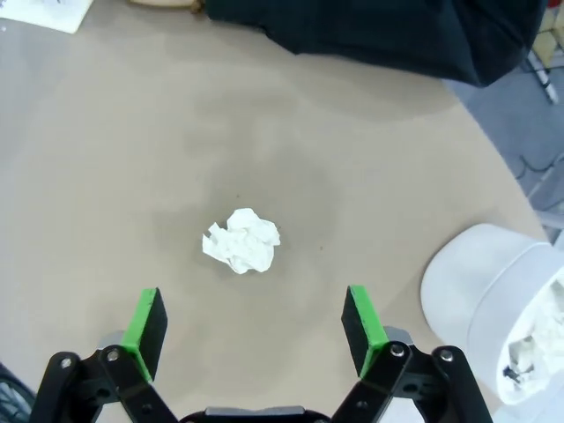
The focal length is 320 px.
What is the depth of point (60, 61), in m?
0.216
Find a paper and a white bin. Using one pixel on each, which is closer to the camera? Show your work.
Paper: at (243, 246), depth ≈ 25.9 cm
White bin: at (485, 282), depth ≈ 22.3 cm
Compare the depths: 22.3 < 25.9
Closer to the camera: white bin
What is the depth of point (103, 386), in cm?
8.0
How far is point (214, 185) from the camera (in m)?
0.260
